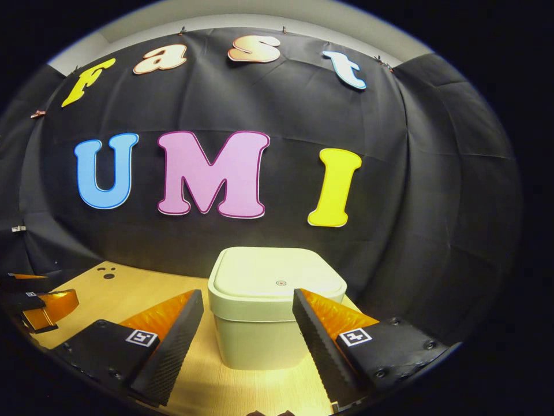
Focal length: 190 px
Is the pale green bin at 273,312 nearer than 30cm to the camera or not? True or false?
True.
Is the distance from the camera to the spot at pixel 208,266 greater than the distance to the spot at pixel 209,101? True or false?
True.
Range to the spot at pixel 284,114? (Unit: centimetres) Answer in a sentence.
I'd say 52.3cm.
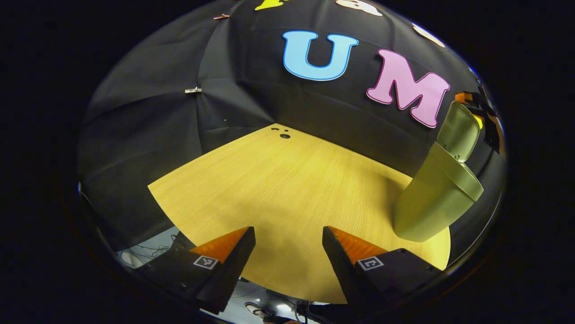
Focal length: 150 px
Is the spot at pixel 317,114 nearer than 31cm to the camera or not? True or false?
False.
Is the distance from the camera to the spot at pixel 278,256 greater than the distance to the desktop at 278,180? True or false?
False.
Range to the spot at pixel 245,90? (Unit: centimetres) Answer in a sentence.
I'd say 68.9cm.
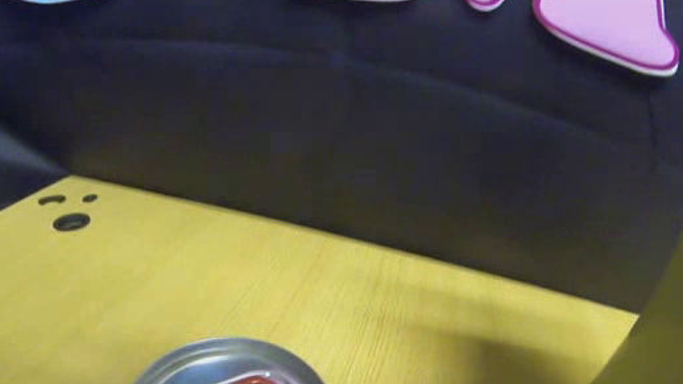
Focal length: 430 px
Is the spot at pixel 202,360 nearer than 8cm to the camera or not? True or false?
False.
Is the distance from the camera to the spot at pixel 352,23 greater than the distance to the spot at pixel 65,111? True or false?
False.
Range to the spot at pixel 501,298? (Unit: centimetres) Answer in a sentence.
I'd say 47.1cm.
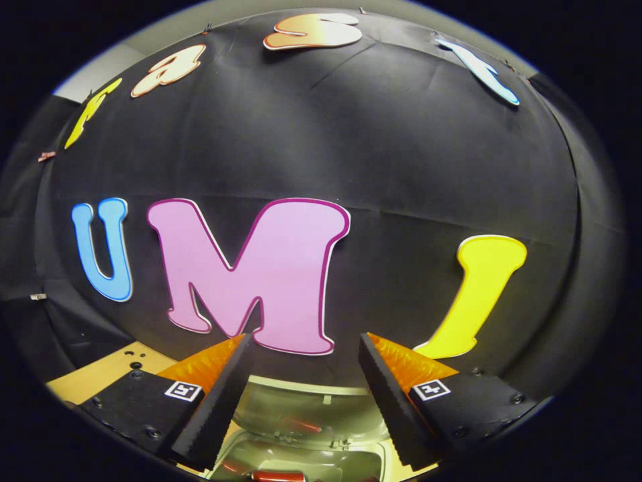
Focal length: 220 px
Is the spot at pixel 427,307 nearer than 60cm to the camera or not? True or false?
True.
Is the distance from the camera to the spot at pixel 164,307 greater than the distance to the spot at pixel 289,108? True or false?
True.
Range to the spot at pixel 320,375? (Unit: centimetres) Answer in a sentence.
I'd say 35.7cm.
